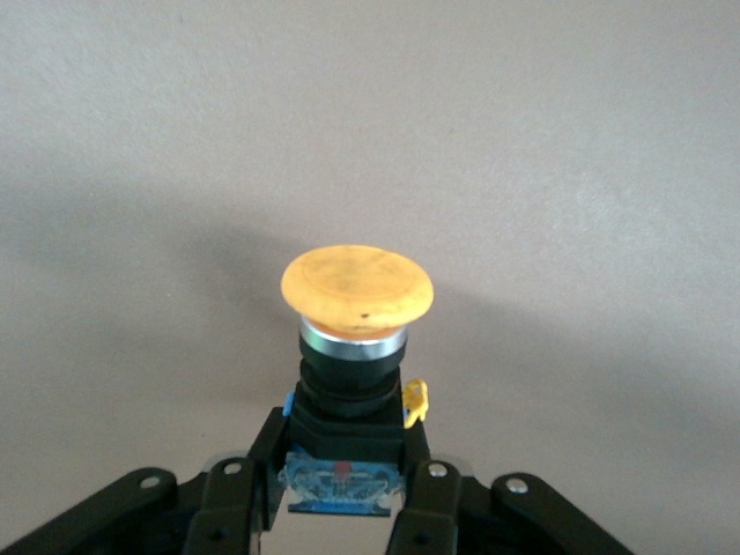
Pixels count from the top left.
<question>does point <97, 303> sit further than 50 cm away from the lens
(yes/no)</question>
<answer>No.</answer>
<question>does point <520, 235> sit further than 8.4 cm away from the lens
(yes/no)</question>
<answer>Yes.</answer>
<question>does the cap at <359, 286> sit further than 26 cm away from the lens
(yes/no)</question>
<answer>No.</answer>
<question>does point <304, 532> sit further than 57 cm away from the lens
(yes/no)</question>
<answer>No.</answer>
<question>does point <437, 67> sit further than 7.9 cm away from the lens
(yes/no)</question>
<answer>Yes.</answer>
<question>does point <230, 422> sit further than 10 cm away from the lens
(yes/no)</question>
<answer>Yes.</answer>
